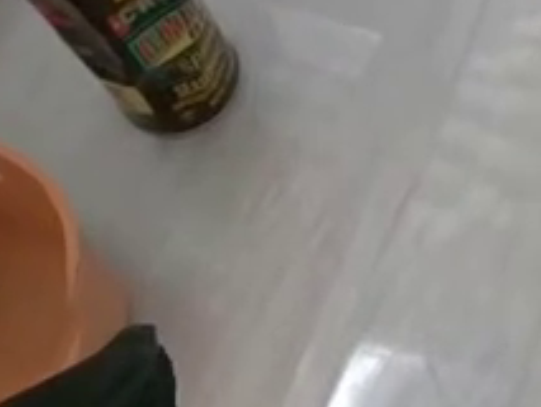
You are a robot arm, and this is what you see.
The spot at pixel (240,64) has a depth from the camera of 32.9 centimeters.
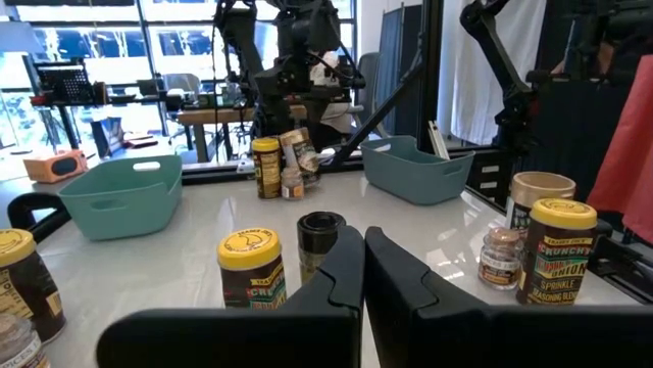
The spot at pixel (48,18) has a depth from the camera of 287.7 centimeters.
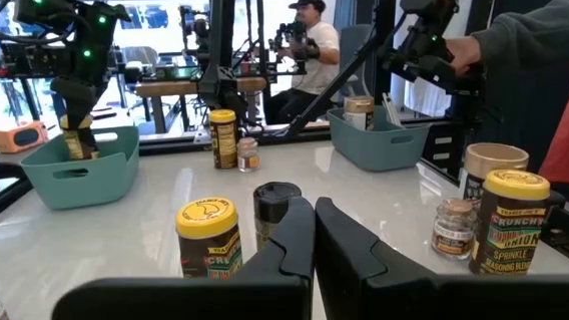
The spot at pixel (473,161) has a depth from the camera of 38.0 centimeters.
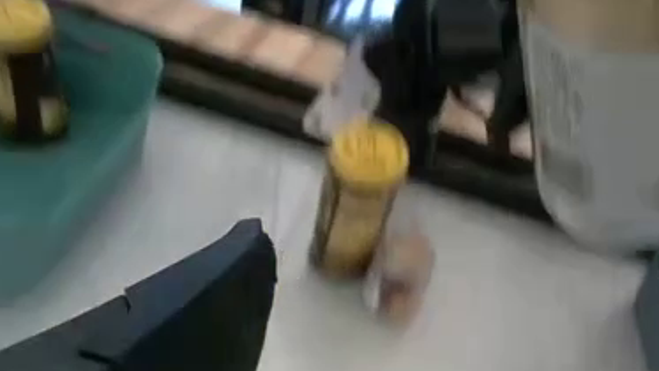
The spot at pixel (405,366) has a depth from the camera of 37.5 centimeters.
